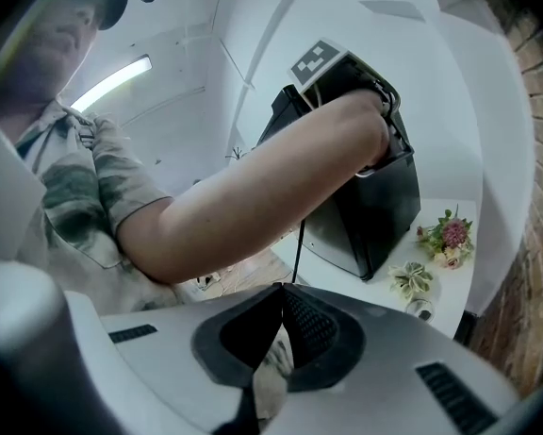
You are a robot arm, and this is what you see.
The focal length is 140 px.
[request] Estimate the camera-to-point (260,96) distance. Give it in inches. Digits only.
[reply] 45.7
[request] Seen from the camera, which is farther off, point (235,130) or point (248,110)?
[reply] point (235,130)
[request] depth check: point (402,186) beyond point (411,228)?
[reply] No
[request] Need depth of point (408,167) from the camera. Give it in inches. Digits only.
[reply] 12.4
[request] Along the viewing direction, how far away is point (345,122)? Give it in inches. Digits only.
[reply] 3.6
